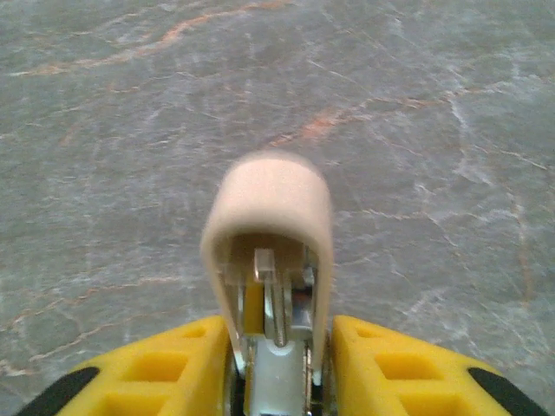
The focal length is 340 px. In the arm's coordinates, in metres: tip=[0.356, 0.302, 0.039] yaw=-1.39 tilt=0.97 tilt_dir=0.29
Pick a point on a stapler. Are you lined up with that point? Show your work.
Stapler: at (273, 225)
Where the gripper would land, going straight down: (282, 332)
Error right in the image ≈ 0.006 m (measured parallel to the ground, though from here the point appears left of the landing spot)
Error up in the image ≈ 0.010 m
Image right, in the arm's axes = (cos(yaw), sin(yaw)) = (cos(-1.39), sin(-1.39)) = (0.180, -0.984)
Image up, in the arm's axes = (-sin(yaw), cos(yaw)) = (0.984, 0.180)
Move = error right × image right + error up × image up = 0.006 × (0.180, -0.984) + 0.010 × (0.984, 0.180) = (0.011, -0.004) m
New position = tip + move = (0.356, 0.302) + (0.011, -0.004) = (0.367, 0.298) m
Length of the move = √(0.011² + (-0.004)²) = 0.012 m
Lined up (within 0.02 m)? 0.012 < 0.02, so yes
